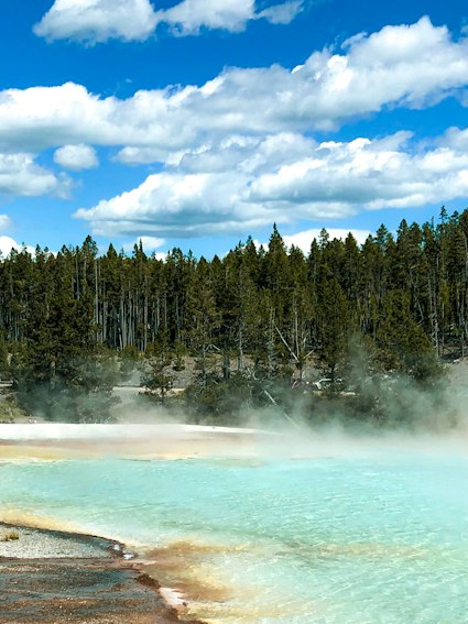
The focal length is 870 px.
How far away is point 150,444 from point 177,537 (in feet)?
100

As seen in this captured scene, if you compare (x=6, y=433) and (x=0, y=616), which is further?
(x=6, y=433)

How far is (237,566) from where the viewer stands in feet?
71.2

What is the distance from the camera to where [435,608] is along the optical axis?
18.1m

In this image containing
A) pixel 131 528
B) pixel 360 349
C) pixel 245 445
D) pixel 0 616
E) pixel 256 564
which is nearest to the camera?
pixel 0 616

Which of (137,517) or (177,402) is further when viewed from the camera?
(177,402)

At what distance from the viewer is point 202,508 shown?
30629 mm

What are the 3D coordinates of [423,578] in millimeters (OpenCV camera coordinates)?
(4575, 6406, 20581)

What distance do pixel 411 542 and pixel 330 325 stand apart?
188 ft

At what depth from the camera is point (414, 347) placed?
73077mm

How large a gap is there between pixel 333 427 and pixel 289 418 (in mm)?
4193

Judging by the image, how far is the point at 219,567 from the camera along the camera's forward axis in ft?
70.8

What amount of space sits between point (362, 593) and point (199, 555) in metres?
5.51

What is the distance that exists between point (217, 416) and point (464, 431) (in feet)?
67.1

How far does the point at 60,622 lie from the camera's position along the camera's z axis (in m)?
16.4

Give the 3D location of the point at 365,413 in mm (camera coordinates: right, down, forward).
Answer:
(10305, 8137, 69469)

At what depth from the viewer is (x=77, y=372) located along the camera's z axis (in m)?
78.8

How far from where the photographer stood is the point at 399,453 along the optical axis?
174ft

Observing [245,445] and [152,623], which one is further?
[245,445]

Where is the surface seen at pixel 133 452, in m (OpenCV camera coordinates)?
(-5.82, 8.20, 49.97)

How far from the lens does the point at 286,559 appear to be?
22.4 meters

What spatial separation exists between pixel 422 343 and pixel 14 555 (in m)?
55.9

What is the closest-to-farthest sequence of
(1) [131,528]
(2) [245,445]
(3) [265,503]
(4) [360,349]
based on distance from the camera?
(1) [131,528]
(3) [265,503]
(2) [245,445]
(4) [360,349]
